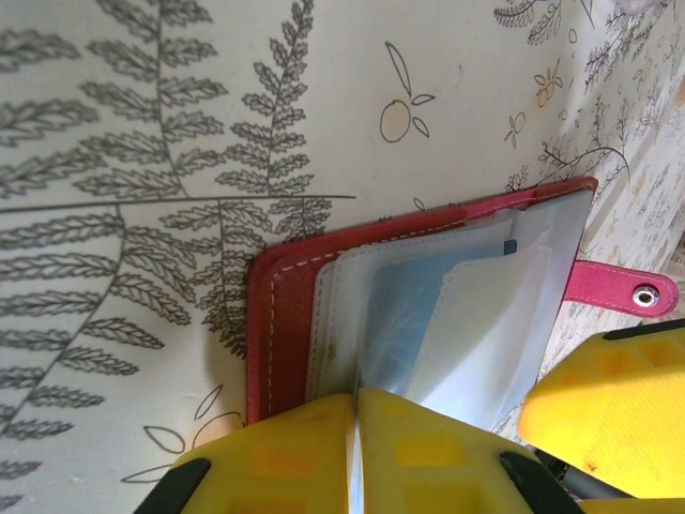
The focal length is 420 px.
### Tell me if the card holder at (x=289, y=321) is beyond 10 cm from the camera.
no

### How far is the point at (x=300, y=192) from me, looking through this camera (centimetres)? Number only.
6.9

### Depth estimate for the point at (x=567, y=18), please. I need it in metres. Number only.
0.111

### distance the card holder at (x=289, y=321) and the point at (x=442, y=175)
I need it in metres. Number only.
0.049

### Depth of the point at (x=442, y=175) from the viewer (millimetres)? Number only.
96

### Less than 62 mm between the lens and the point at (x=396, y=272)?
no

